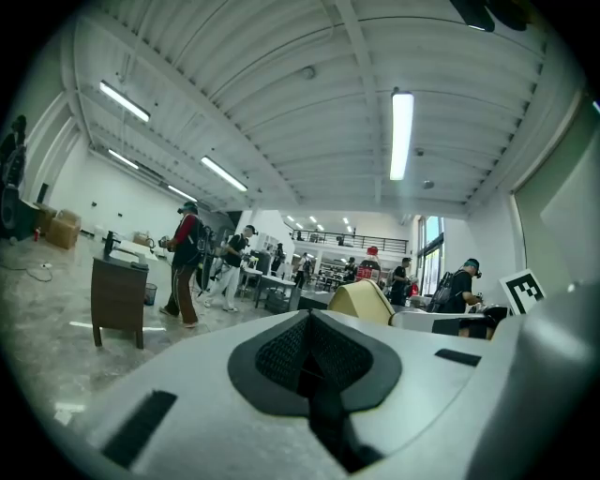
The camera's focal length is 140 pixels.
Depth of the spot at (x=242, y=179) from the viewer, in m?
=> around 3.211 m
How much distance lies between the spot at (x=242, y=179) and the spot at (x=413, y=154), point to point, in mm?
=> around 3516 mm
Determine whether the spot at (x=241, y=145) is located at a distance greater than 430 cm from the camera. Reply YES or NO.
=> NO
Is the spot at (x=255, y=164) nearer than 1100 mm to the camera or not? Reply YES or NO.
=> NO
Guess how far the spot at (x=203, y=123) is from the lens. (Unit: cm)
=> around 161.4 cm
